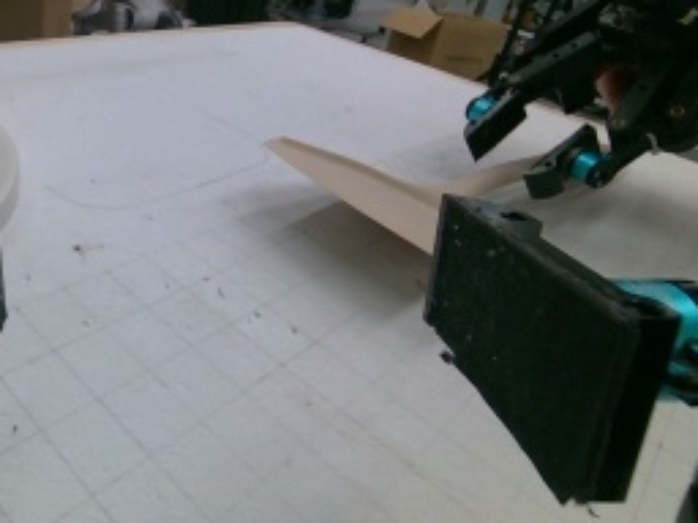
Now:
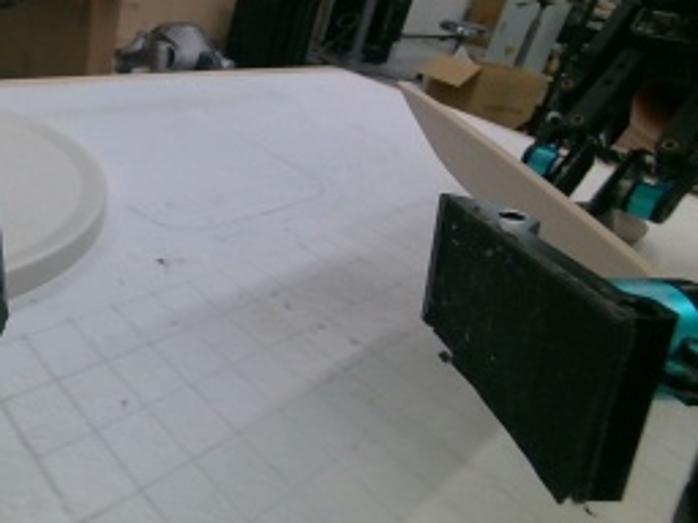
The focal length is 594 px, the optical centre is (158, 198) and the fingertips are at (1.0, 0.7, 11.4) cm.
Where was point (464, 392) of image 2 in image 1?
[416, 383]
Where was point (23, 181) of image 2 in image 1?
out of view
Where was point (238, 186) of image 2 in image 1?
[175, 156]
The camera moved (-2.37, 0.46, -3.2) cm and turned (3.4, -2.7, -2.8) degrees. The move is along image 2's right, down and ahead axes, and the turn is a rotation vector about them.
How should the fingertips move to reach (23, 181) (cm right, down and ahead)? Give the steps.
Match in image 1: out of view, so can't triangulate
Depth ≈ 29.5 cm
Right of the camera = (x - centre x) * depth / focal length = (23 - 158) * 29.5 / 594 = -6.7 cm
Down from the camera = (y - centre y) * depth / focal length = (181 - 198) * 29.5 / 594 = -0.8 cm
Offset = (right, down, depth) - fingertips = (-6.7, -0.8, 29.5) - (1.0, 0.7, 11.4) = (-7.7, -1.5, 18.1) cm
Between the fingers? no
